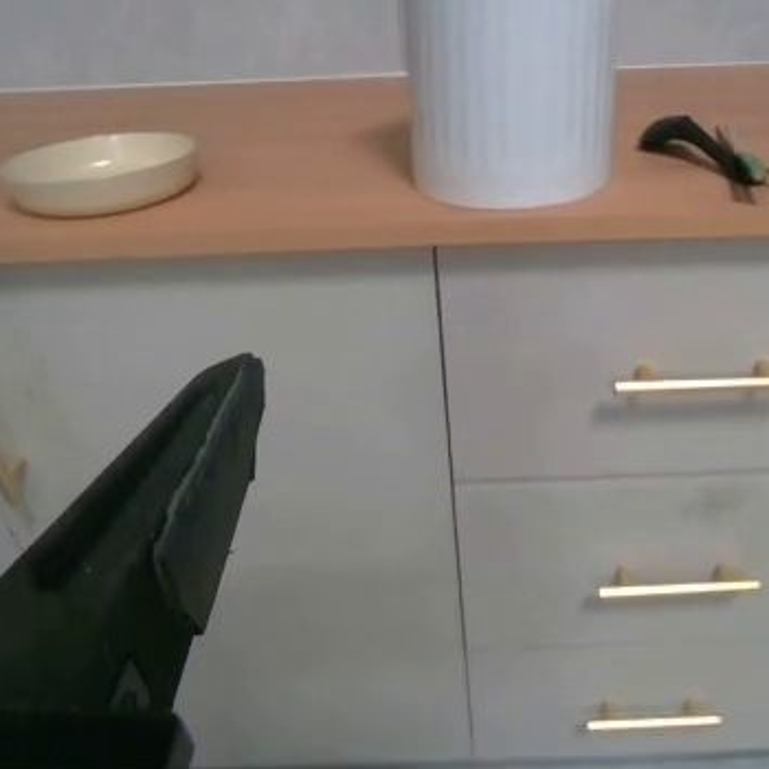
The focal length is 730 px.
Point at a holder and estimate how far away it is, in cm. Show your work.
Location: (510, 99)
Edges: (414, 105), (614, 105)
Apparent size = 614 - 414 = 200 px
Real size ~ 13.1 cm
Distance from the camera = focal length * real size / apparent size = 730 * 13.1 / 200 = 47.8 cm
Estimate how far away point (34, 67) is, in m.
0.927
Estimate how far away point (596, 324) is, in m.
0.523
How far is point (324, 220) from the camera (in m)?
0.472
